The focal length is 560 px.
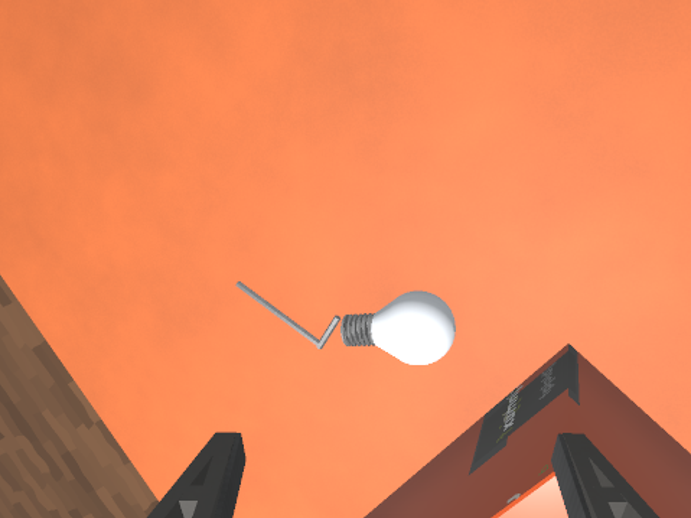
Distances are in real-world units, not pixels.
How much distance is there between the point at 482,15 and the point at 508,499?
16.4cm

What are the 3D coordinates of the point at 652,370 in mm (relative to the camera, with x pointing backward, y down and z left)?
(-211, 43, -119)

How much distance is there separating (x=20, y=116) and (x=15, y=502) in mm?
1957

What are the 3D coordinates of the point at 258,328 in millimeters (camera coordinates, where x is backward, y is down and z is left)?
(-273, 34, 42)

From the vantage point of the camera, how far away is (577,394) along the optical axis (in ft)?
0.608

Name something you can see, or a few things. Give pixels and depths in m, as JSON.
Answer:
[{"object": "bulb", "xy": [404, 328], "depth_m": 0.213}, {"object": "hex key", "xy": [292, 322], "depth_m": 0.263}]

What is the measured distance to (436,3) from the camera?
0.206m

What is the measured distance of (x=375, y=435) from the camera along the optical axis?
264 millimetres

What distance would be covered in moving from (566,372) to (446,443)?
7.7 centimetres

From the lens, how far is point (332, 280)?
252 mm

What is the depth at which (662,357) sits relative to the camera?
208 millimetres

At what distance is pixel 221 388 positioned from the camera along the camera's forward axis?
29.1 centimetres

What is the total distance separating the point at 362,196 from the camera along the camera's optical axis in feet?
0.775

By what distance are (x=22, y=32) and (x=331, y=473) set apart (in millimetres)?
263

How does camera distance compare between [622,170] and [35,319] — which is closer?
[622,170]

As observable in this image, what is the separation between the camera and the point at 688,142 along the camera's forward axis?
7.37 inches

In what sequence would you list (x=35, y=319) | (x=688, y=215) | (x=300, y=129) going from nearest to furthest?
(x=688, y=215) < (x=300, y=129) < (x=35, y=319)
